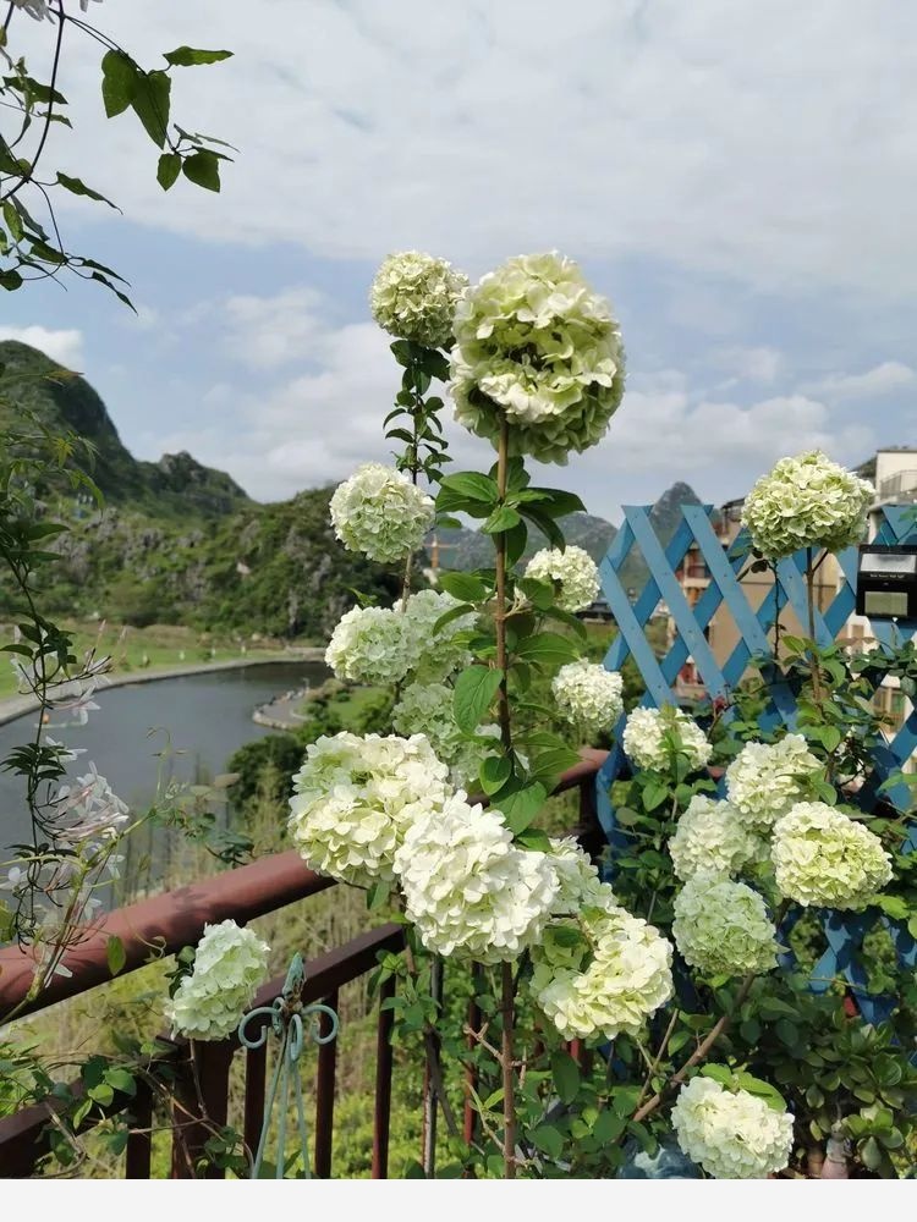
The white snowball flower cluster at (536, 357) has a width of 12cm.
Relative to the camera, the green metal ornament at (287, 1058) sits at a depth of 85cm.
